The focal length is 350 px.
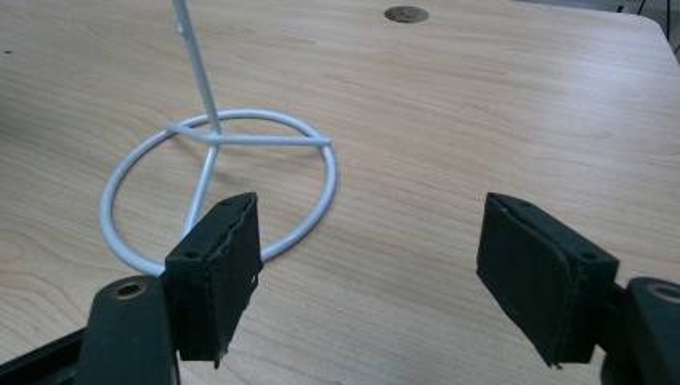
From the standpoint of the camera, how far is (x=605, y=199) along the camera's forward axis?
196 mm

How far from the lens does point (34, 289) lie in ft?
0.54

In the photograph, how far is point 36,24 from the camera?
0.38 m

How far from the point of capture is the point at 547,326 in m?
0.07

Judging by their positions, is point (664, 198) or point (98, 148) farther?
point (98, 148)

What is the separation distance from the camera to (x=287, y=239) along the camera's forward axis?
17.4 centimetres

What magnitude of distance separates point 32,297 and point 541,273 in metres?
0.21

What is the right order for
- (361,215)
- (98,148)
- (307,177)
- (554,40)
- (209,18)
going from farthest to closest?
(209,18) > (554,40) > (98,148) > (307,177) > (361,215)

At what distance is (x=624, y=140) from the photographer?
230mm

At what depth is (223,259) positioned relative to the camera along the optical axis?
0.07 metres

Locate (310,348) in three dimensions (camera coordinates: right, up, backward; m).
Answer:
(-0.012, -0.065, -0.144)

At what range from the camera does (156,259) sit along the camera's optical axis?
17.4cm

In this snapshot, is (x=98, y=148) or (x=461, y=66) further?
(x=461, y=66)

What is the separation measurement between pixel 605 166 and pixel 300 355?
0.694ft

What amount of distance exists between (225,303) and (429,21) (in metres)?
0.38

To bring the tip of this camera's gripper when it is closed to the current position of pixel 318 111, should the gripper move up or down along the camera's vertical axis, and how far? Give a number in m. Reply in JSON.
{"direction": "up", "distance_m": 0.066}

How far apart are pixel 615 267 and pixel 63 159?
286mm

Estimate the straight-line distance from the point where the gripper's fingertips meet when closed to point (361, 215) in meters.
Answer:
0.08

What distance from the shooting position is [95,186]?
210mm

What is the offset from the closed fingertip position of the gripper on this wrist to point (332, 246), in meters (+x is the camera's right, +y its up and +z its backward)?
(-0.012, -0.021, -0.065)

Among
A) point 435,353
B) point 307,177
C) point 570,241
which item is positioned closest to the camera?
point 570,241

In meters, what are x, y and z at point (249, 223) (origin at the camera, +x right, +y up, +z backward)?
(-0.023, -0.008, -0.089)

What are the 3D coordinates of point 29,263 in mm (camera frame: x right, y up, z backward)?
(-156, -36, -174)

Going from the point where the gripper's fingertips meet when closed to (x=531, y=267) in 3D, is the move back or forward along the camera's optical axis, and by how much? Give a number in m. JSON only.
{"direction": "back", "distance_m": 0.036}

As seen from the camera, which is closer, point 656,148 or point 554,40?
point 656,148

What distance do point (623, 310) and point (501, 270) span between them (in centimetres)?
2.8

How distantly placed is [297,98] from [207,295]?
0.23m
